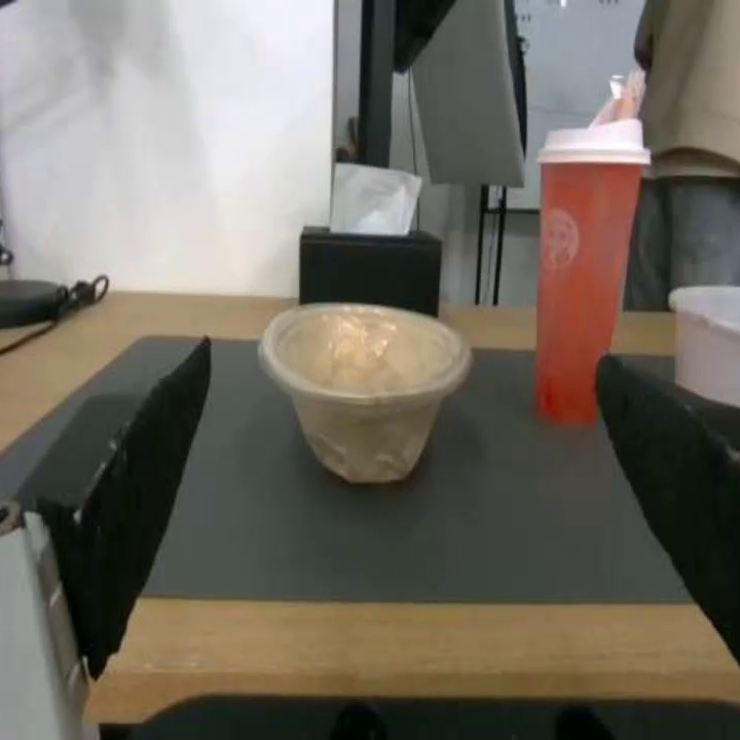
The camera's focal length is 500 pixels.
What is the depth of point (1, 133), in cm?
78.7
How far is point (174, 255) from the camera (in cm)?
83.0
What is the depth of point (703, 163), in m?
1.053
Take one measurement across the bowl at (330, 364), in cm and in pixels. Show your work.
Physical span ≈ 13.4 cm
Edges: (267, 328), (433, 423)
Apparent span = sqrt((433 - 267)^2 + (423 - 328)^2) = 191 px
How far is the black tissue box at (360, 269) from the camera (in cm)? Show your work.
Physical span ≈ 19.5 cm
Edges: (300, 266), (440, 274)
Apparent span = sqrt((440 - 300)^2 + (274 - 266)^2) = 140 px
Distance = focal length * physical span / apparent span = 500 * 19.5 / 140 = 69.6 cm
